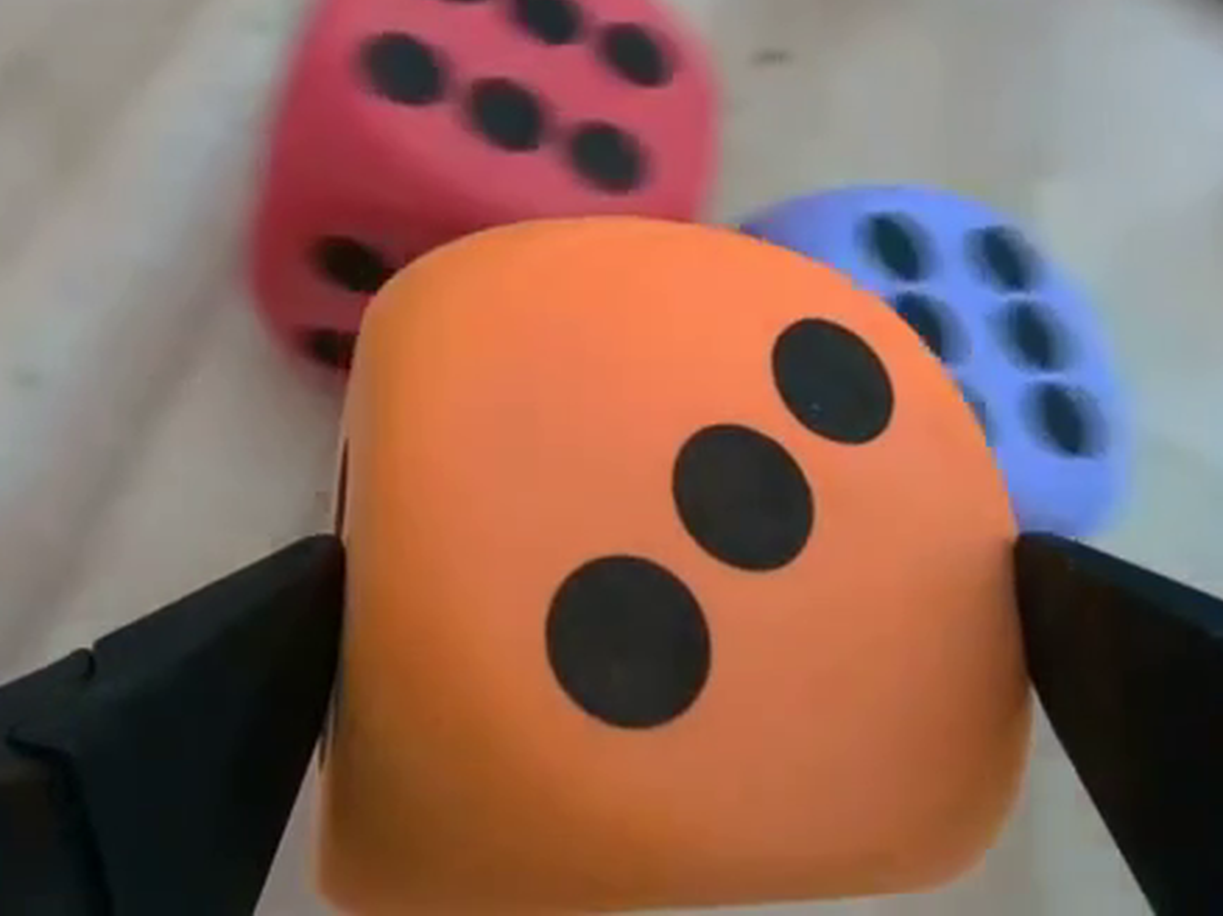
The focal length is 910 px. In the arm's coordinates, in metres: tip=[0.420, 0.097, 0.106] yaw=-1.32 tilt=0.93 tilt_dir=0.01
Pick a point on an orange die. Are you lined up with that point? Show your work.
Orange die: pixel (685, 707)
Going straight down, the gripper lands at: (677, 574)
Error right in the image ≈ -0.006 m
Error up in the image ≈ -0.020 m
Image right, in the arm's axes = (cos(yaw), sin(yaw)) = (cos(-1.32), sin(-1.32)) = (0.248, -0.969)
Image up, in the arm's axes = (-sin(yaw), cos(yaw)) = (0.969, 0.248)
Move = error right * image right + error up * image up = -0.006 * (0.248, -0.969) + (-0.020) * (0.969, 0.248) = (-0.021, 0.001) m
Target = tip + move = (0.420, 0.097) + (-0.021, 0.001) = (0.399, 0.098) m
Distance to move = sqrt((-0.021)^2 + 0.001^2) = 0.021 m
Lined up (within 0.02 m)? 0.021 >= 0.02, so no
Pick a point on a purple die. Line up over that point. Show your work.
Purple die: pixel (922, 244)
Going straight down, the gripper lands at: (677, 574)
Error right in the image ≈ 0.066 m
Error up in the image ≈ 0.086 m
Image right, in the arm's axes = (cos(yaw), sin(yaw)) = (cos(-1.32), sin(-1.32)) = (0.248, -0.969)
Image up, in the arm's axes = (-sin(yaw), cos(yaw)) = (0.969, 0.248)
Move = error right * image right + error up * image up = 0.066 * (0.248, -0.969) + 0.086 * (0.969, 0.248) = (0.100, -0.043) m
Target = tip + move = (0.420, 0.097) + (0.100, -0.043) = (0.520, 0.054) m
Distance to move = sqrt(0.100^2 + (-0.043)^2) = 0.109 m
Lined up before the move (within 0.02 m)? 0.109 >= 0.02, so no
